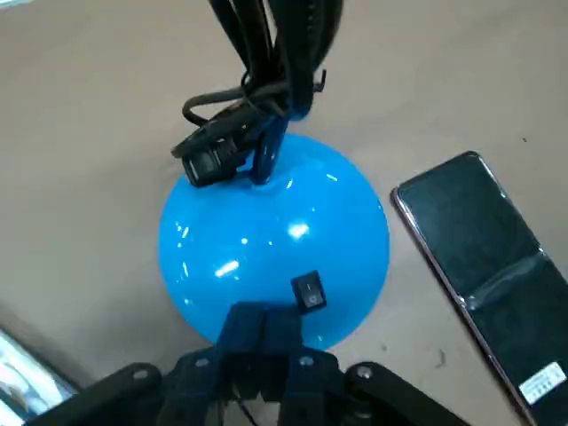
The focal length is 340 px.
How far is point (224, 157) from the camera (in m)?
0.155
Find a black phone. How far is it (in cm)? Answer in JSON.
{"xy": [508, 288], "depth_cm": 21.7}
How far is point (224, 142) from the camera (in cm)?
14.9
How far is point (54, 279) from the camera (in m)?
0.192
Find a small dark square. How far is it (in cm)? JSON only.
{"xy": [306, 286], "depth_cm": 17.3}
